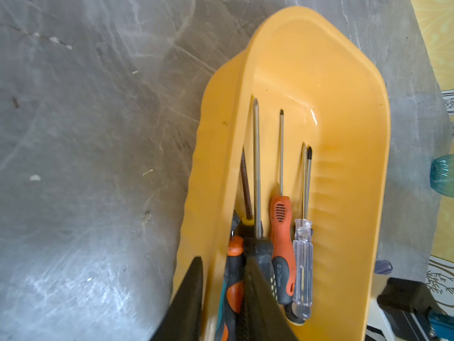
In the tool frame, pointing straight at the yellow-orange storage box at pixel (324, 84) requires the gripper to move up.
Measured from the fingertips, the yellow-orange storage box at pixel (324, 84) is 168 millimeters away.
